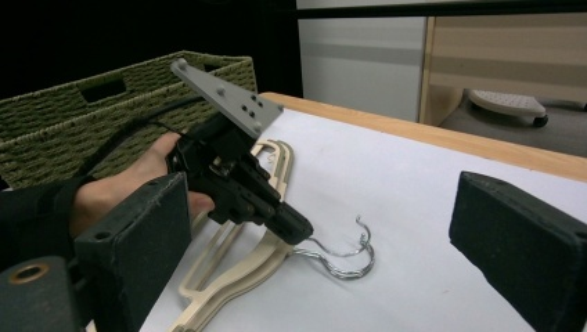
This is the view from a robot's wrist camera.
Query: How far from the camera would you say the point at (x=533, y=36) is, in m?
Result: 1.094 m
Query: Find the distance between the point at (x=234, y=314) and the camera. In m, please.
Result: 0.253 m
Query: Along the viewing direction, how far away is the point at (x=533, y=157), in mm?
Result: 409 mm
